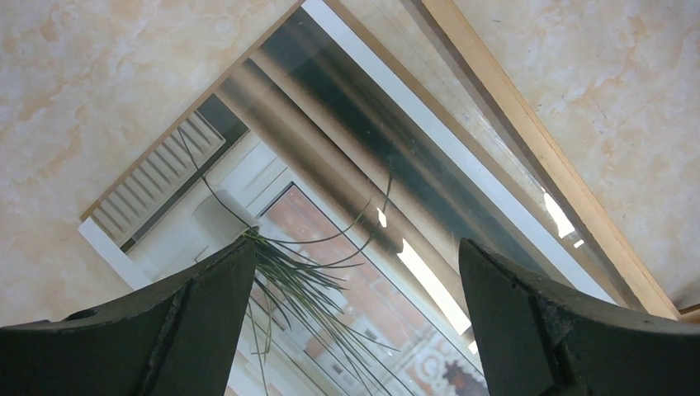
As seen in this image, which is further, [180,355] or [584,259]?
[584,259]

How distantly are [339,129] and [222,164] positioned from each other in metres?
0.109

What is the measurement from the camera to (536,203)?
0.318 m

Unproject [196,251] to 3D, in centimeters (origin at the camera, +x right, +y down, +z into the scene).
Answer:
(-14.3, 4.8, 31.9)

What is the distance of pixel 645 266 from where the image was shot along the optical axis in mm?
319

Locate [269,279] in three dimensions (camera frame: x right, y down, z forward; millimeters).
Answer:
(-77, 73, 318)

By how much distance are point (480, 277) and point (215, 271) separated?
0.282 feet

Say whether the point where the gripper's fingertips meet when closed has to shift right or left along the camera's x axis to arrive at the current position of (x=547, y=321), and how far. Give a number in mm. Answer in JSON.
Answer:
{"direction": "right", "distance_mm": 43}

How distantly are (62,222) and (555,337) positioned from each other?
395 mm

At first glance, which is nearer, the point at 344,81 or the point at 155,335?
the point at 155,335

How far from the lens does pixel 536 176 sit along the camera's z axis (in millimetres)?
318

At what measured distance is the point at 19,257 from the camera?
32.1cm

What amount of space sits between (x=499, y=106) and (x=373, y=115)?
11.4 centimetres

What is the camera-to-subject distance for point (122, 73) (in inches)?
12.59

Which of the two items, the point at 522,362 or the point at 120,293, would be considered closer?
the point at 522,362

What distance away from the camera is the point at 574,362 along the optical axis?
2.73 inches

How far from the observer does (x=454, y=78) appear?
12.51 inches

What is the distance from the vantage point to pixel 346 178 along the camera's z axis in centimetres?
31.6

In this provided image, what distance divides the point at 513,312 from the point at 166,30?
0.360 m

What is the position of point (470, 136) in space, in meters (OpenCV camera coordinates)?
(0.101, -0.055, 0.316)

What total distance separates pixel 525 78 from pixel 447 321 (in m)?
0.228

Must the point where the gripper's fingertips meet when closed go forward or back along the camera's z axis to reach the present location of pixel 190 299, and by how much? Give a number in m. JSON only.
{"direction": "back", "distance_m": 0.059}

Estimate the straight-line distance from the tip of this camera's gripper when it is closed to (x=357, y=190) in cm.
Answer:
16.9

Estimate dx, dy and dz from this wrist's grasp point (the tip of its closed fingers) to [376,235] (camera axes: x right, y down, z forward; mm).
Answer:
(19, 14, 167)

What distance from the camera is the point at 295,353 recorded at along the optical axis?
31.9cm
